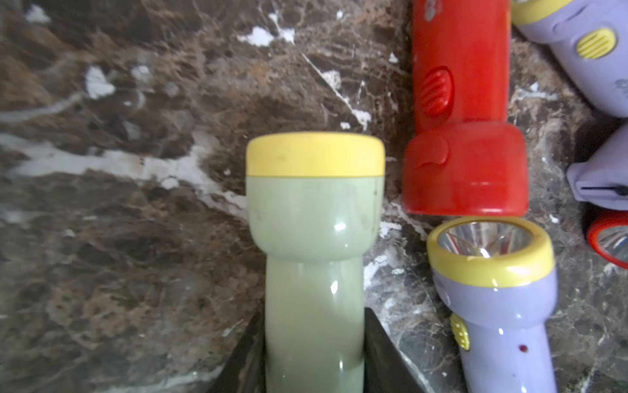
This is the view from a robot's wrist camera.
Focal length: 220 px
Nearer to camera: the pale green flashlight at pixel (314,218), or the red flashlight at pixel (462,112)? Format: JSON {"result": "pale green flashlight"}
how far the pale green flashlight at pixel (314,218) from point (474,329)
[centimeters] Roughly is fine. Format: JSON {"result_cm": 10}
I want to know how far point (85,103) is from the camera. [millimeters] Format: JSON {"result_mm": 78}
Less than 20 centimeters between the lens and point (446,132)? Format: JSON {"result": true}
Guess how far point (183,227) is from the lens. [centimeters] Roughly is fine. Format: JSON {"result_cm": 9}
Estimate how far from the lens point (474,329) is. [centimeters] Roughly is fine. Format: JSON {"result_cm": 10}
